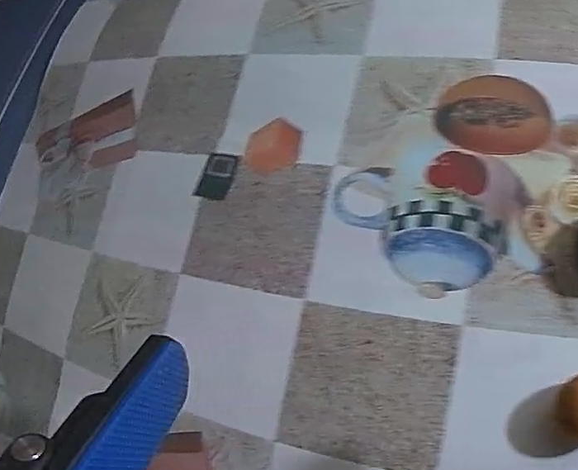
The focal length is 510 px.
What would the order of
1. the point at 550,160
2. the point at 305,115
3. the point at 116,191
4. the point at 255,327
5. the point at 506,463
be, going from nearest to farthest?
the point at 506,463, the point at 550,160, the point at 255,327, the point at 305,115, the point at 116,191

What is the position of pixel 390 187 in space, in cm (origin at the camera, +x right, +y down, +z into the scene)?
(4.3, -2.0, 21.4)

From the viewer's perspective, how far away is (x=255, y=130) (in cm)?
25.2

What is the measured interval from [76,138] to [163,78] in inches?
2.91

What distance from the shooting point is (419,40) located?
0.754 feet

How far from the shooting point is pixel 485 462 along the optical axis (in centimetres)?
16.5

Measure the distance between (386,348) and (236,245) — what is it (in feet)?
0.276

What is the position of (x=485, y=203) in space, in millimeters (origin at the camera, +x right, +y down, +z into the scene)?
(80, -12, 195)

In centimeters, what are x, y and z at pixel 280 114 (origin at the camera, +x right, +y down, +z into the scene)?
(-0.5, -6.0, 24.9)

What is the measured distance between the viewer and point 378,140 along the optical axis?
223 millimetres

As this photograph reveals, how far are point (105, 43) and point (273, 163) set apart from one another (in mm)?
178

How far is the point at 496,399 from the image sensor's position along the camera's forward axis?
0.171m

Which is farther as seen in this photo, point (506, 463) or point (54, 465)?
point (506, 463)

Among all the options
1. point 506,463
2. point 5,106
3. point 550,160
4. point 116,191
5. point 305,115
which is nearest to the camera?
point 506,463

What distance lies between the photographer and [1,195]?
32.8 cm

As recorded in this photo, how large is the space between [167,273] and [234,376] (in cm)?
6.3

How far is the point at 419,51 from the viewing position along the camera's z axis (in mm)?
228

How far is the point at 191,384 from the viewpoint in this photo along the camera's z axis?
0.732ft

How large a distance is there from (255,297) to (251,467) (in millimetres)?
74

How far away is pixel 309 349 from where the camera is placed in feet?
0.678

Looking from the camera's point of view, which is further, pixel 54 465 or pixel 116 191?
pixel 116 191

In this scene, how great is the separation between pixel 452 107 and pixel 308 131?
69 mm

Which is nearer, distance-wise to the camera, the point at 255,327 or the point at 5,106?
the point at 255,327
